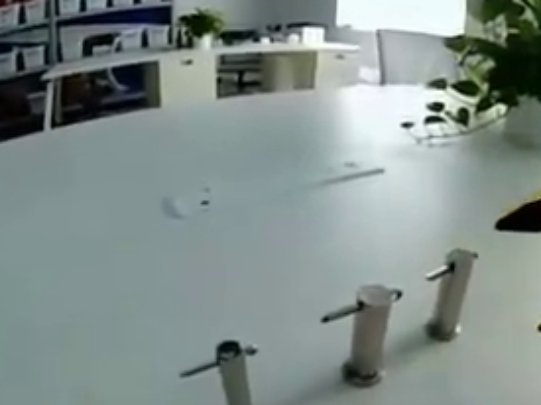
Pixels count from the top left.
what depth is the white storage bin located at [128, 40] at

424.6 cm.

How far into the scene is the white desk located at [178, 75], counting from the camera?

261.9 cm.

